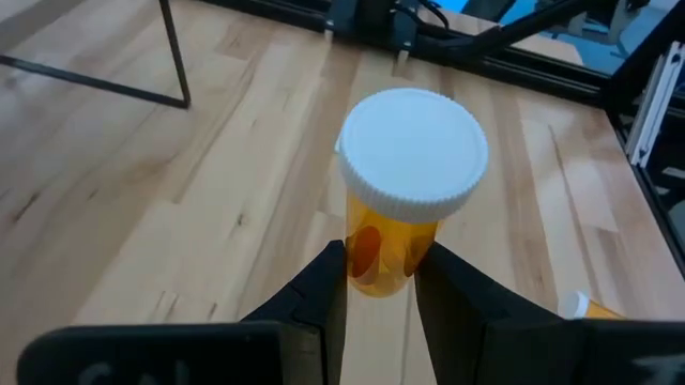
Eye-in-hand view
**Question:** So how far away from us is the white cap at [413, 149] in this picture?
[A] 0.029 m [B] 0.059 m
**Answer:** [B] 0.059 m

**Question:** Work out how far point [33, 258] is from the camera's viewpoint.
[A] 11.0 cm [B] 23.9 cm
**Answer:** [B] 23.9 cm

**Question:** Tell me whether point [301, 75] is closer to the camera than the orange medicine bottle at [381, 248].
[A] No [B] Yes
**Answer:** [A] No

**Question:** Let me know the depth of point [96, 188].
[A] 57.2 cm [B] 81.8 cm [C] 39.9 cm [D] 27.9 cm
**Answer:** [D] 27.9 cm

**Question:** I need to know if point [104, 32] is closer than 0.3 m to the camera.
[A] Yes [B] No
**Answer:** [B] No

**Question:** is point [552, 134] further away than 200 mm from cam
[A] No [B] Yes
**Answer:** [B] Yes

